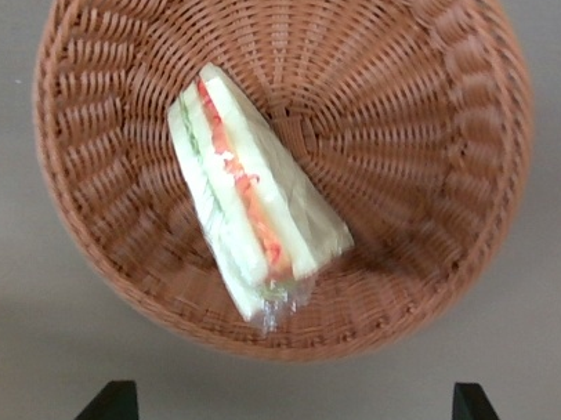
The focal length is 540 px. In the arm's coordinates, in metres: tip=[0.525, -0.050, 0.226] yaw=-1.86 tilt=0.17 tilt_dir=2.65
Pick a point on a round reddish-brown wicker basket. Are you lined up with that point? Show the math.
Round reddish-brown wicker basket: at (474, 61)
Where the gripper would land: (324, 230)
Gap right in the image ≈ 0.087 m
Gap up in the image ≈ 0.086 m
Image right, in the arm's axes = (cos(yaw), sin(yaw)) = (cos(-1.86), sin(-1.86)) = (-0.285, -0.958)
Image up, in the arm's axes = (-sin(yaw), cos(yaw)) = (0.958, -0.285)
Move = gap right × image right + gap up × image up = 0.087 × (-0.285, -0.958) + 0.086 × (0.958, -0.285) = (0.058, -0.108) m
Target = tip + move = (0.525, -0.050) + (0.058, -0.108) = (0.583, -0.158) m
Length of the move = √(0.058² + (-0.108)²) = 0.123 m
Lined up (within 0.02 m)? 0.123 ≥ 0.02, so no
